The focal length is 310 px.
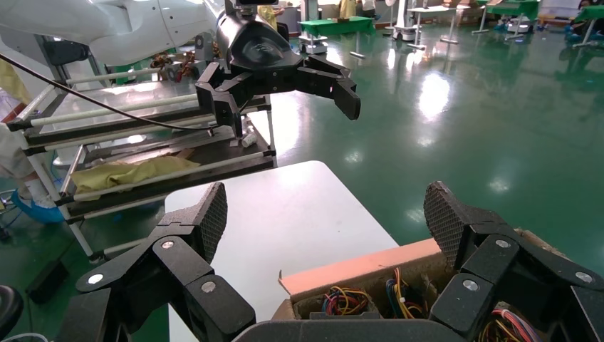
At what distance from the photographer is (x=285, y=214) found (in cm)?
85.8

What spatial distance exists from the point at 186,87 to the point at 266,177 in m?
0.908

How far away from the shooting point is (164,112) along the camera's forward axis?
1.374 meters

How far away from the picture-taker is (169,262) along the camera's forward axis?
91 mm

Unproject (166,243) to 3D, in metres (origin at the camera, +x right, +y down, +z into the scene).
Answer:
(-0.045, 0.022, 0.101)

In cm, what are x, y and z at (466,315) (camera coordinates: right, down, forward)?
(3.7, 3.2, 7.0)

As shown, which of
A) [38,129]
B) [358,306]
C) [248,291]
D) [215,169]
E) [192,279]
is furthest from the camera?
[215,169]

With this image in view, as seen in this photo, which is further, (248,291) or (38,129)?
(38,129)

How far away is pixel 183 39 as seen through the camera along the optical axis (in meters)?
0.485

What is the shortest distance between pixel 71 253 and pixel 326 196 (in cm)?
165.2

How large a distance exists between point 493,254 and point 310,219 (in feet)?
2.484

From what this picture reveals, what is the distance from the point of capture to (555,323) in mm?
88

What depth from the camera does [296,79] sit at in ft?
1.021

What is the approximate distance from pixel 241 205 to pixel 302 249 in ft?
0.794

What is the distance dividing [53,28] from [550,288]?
56.6 centimetres

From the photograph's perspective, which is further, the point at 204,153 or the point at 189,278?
the point at 204,153

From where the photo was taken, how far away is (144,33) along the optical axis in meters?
0.460

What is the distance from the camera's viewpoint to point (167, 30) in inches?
18.34

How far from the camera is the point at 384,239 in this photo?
2.547 feet

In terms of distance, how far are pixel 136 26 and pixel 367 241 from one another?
2.105ft

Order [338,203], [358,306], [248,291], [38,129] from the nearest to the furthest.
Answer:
1. [358,306]
2. [248,291]
3. [338,203]
4. [38,129]

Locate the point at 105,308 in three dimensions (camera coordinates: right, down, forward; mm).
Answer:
(-49, 33, 75)

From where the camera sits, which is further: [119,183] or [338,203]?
[119,183]
